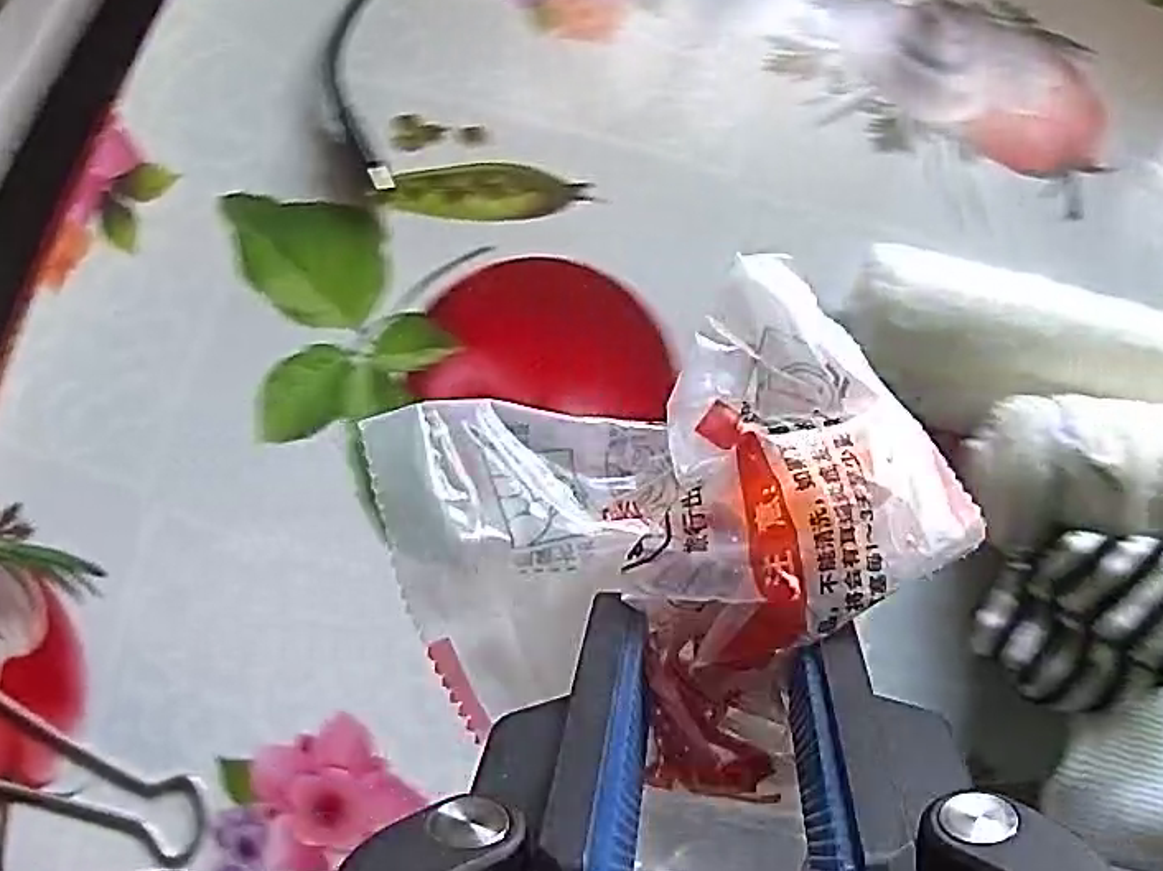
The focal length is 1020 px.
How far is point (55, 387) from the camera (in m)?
0.216
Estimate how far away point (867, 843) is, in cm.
7.7
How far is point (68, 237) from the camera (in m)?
0.222
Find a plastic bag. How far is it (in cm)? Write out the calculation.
Position in the image: (783, 494)
Edges: (435, 664), (934, 449)
Size in the image = sqrt((934 - 435)^2 + (664 - 449)^2) = 543 px
Real size: about 6.9 cm
Distance from the camera = focal length * real size / size in the image = 1020 * 6.9 / 543 = 13.0 cm
